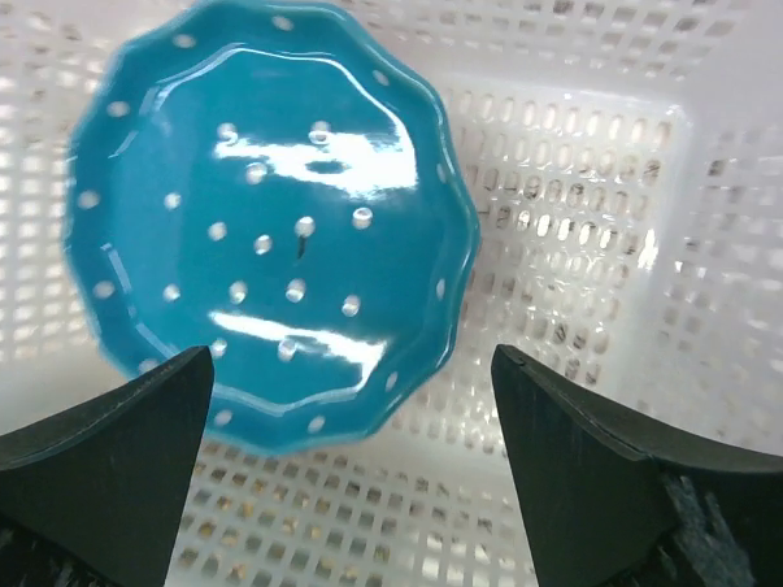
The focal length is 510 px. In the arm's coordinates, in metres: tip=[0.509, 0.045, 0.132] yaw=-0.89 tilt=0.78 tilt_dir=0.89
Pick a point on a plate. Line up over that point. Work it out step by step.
Plate: at (270, 209)
Where the gripper would land: (390, 318)
Error right in the image ~ -0.054 m
Error up in the image ~ 0.048 m
Image right, in the arm's axes = (cos(yaw), sin(yaw)) = (cos(-0.89), sin(-0.89)) = (0.629, -0.777)
Image up, in the arm's axes = (-sin(yaw), cos(yaw)) = (0.777, 0.629)
Move = error right * image right + error up * image up = -0.054 * (0.629, -0.777) + 0.048 * (0.777, 0.629) = (0.003, 0.072) m
Target = tip + move = (0.509, 0.045) + (0.003, 0.072) = (0.512, 0.117) m
Distance to move = sqrt(0.003**2 + 0.072**2) = 0.072 m
Already lined up (within 0.02 m)? 0.072 >= 0.02, so no
